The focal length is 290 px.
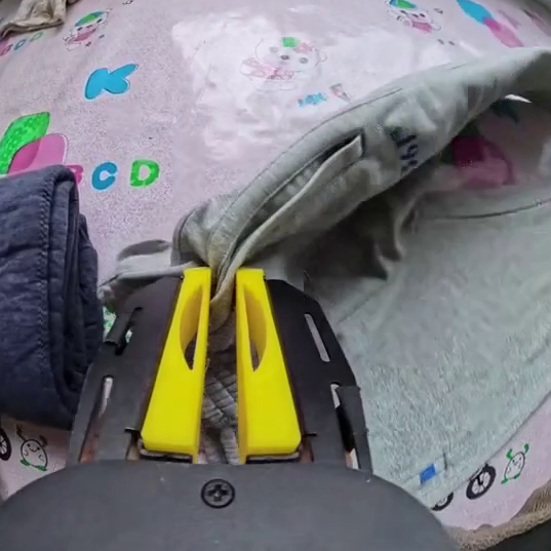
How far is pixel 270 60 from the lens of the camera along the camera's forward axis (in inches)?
12.58

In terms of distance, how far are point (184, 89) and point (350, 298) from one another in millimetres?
311

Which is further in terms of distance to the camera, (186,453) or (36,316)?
(36,316)

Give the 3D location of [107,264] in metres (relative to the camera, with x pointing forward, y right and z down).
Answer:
(0.260, -0.171, -0.012)

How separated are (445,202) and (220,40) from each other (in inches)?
14.23

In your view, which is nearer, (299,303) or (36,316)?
(299,303)

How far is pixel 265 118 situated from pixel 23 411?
1.241 ft

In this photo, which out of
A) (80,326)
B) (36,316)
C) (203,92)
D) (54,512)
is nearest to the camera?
(54,512)

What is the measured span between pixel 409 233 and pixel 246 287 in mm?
231

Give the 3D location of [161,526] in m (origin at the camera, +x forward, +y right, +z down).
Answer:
(0.038, -0.018, 0.047)

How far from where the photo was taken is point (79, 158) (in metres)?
0.282

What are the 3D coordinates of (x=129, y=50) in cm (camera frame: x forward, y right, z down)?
(31.8, -20.0, -34.6)

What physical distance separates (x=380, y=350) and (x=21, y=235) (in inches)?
12.55

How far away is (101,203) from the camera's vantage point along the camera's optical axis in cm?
27.2

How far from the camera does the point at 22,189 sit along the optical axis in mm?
163

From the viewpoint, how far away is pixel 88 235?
264 millimetres

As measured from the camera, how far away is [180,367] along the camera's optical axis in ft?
0.247

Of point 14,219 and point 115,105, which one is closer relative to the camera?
point 14,219

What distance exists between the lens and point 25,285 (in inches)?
6.03

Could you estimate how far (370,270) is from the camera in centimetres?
27.1

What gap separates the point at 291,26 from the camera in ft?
1.104

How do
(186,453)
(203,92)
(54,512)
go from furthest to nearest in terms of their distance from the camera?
(203,92) > (186,453) > (54,512)

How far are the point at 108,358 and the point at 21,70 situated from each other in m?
0.630
